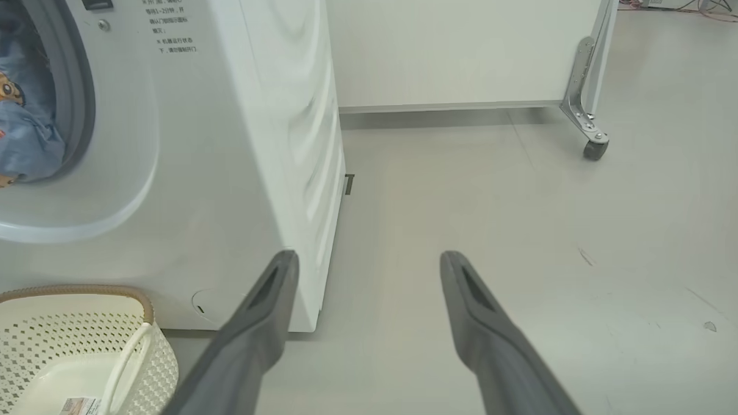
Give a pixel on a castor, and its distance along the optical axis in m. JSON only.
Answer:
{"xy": [594, 149], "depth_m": 0.888}

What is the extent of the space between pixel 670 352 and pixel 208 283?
2.147 feet

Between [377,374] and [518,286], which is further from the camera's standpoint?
[518,286]

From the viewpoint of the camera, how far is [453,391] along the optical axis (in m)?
0.479

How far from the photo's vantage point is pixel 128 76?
289mm

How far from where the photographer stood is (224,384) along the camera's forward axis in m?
0.059

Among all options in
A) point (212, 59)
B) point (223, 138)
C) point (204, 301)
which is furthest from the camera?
point (204, 301)

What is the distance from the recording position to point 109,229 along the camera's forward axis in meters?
0.384

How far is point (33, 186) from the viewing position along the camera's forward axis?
37.5cm

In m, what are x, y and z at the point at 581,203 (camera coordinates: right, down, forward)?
(0.448, -0.006, 0.779)

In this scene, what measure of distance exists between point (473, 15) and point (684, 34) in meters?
1.482

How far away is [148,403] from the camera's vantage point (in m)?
0.401

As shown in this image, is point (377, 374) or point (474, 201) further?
point (474, 201)

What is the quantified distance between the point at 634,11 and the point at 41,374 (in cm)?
278.8

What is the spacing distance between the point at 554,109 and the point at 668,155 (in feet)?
1.076

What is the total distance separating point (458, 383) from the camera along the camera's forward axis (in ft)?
1.597

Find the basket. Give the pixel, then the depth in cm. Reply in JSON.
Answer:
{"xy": [25, 390], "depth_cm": 47.9}

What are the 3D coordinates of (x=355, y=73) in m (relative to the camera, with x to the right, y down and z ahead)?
(-0.038, -0.341, 0.938)

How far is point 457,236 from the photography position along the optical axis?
0.714 m
